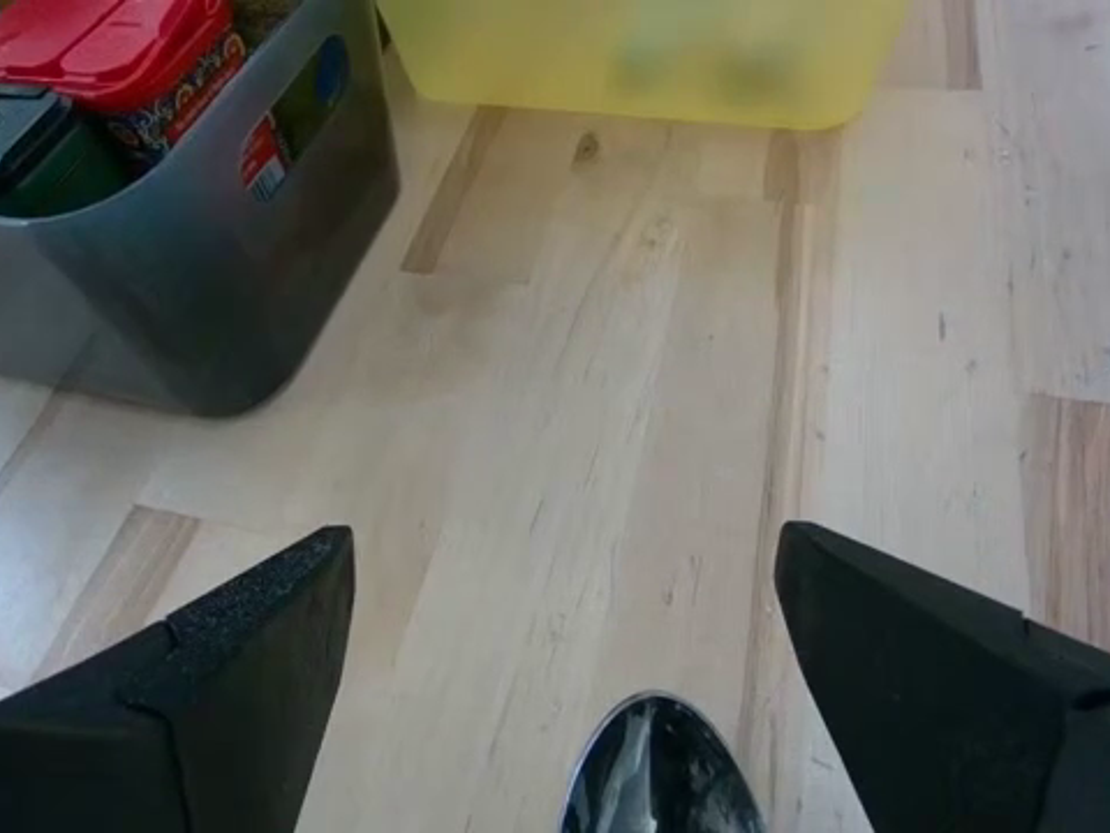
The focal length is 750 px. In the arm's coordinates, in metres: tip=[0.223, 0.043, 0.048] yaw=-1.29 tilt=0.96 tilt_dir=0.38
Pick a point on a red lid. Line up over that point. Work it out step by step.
Red lid: at (109, 49)
Going straight down, the gripper lands at: (590, 679)
Error right in the picture ≈ -0.098 m
Error up in the picture ≈ 0.125 m
Picture right, in the arm's axes = (cos(yaw), sin(yaw)) = (cos(-1.29), sin(-1.29)) = (0.277, -0.961)
Picture up, in the arm's axes = (-sin(yaw), cos(yaw)) = (0.961, 0.277)
Move = error right × picture right + error up × picture up = -0.098 × (0.277, -0.961) + 0.125 × (0.961, 0.277) = (0.093, 0.129) m
Target = tip + move = (0.223, 0.043) + (0.093, 0.129) = (0.316, 0.172) m
Length of the move = √(0.093² + 0.129²) = 0.159 m
Lined up before the move (within 0.02 m)? 0.159 ≥ 0.02, so no
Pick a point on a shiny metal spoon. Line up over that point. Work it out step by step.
Shiny metal spoon: at (660, 783)
Going straight down, the gripper lands at: (590, 679)
Error right in the picture ≈ 0.012 m
Error up in the picture ≈ -0.024 m
Picture right, in the arm's axes = (cos(yaw), sin(yaw)) = (cos(-1.29), sin(-1.29)) = (0.277, -0.961)
Picture up, in the arm's axes = (-sin(yaw), cos(yaw)) = (0.961, 0.277)
Move = error right × picture right + error up × picture up = 0.012 × (0.277, -0.961) + (-0.024) × (0.961, 0.277) = (-0.020, -0.018) m
Target = tip + move = (0.223, 0.043) + (-0.020, -0.018) = (0.203, 0.025) m
Length of the move = √((-0.020)² + (-0.018)²) = 0.027 m
Lined up before the move (within 0.02 m)? 0.027 ≥ 0.02, so no
